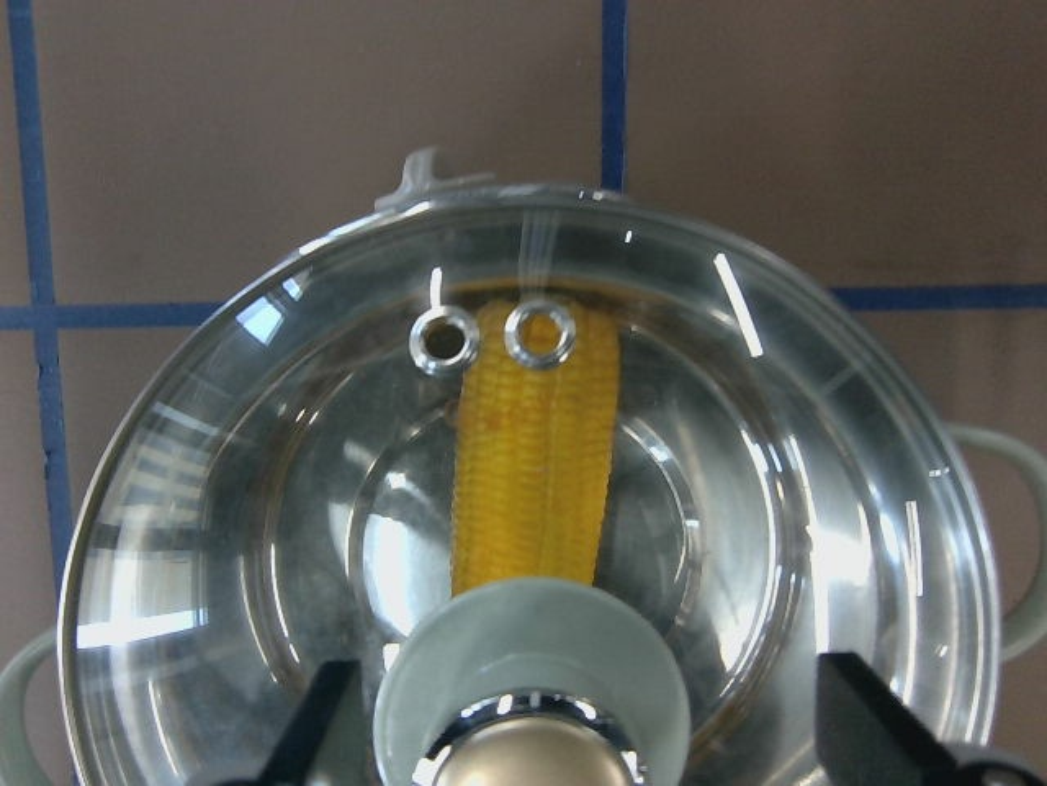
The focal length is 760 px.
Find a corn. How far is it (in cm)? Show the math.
Position in the image: (535, 429)
Opposite edges: (456, 445), (610, 453)
Span in pixels = sqrt((610 - 456)**2 + (453 - 445)**2) = 154 px
Physical span ~ 4.9 cm
Depth = focal length * physical span / span in pixels = 760 * 4.9 / 154 = 24.2 cm
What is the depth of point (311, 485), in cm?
26.4
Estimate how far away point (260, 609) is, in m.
0.247
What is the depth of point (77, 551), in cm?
19.0
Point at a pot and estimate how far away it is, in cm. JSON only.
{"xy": [790, 516], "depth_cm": 25.7}
